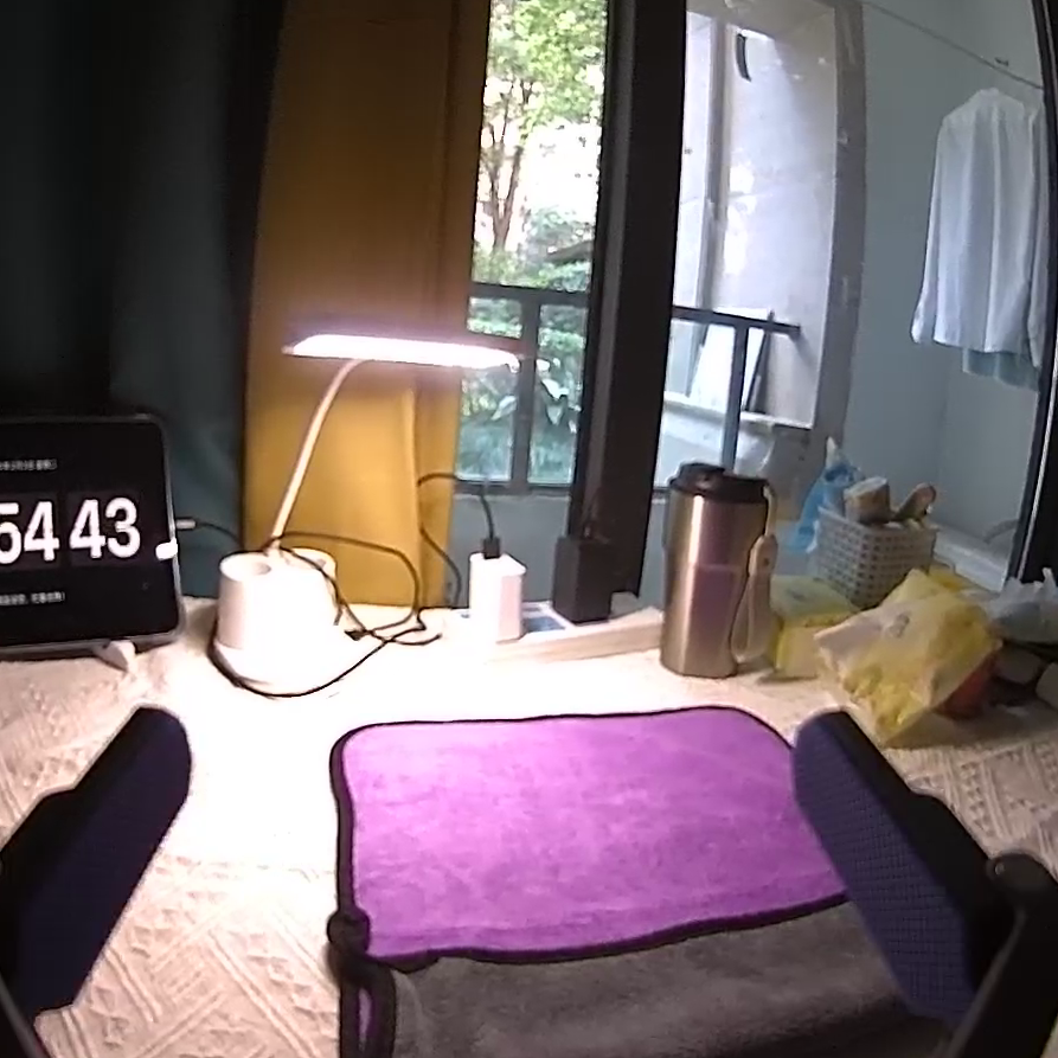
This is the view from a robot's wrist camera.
In a 1x2 grid whose cells are indexed by decreasing x, which cell contains the lit desk lamp, column 1 or column 0?

Column 1.

Going sideways from the left border of the picture to the lit desk lamp, would the path cross the steel tumbler's horizontal position?

No.

If this photo were flipped left-to-right, on which side would the steel tumbler appear, right or left?

Left.

Does moving the tablet clock to the image centre require decreasing its x-coordinate?

No.

